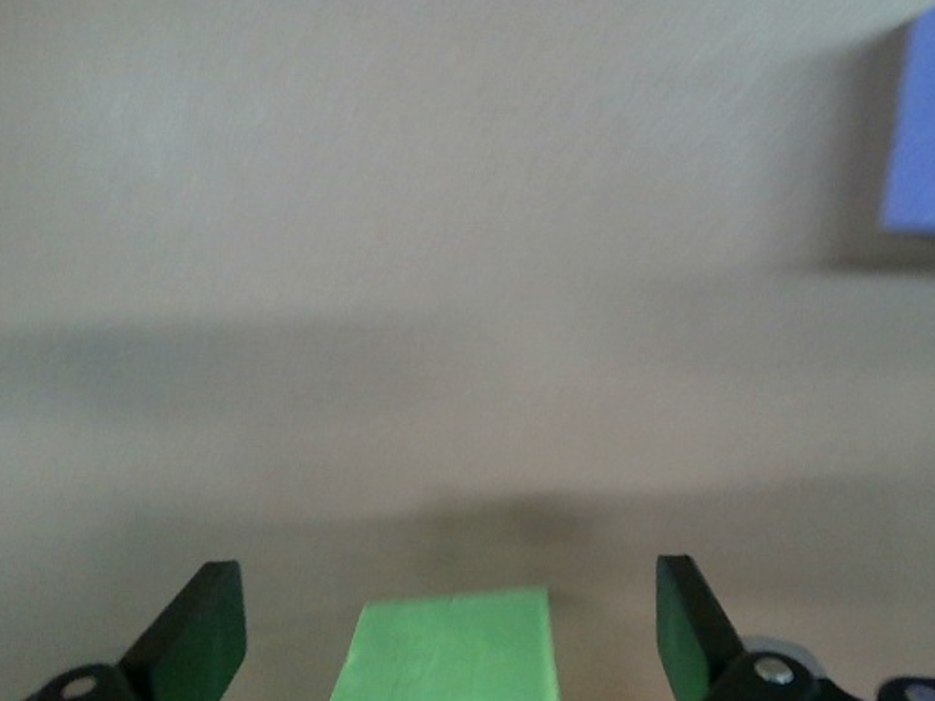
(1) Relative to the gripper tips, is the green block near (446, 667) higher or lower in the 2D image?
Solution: lower
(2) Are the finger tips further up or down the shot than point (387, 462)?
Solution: down
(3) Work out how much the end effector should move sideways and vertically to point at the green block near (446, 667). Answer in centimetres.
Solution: 0.1 to the left, 2.3 down
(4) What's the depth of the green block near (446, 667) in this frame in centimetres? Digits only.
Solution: 16.2
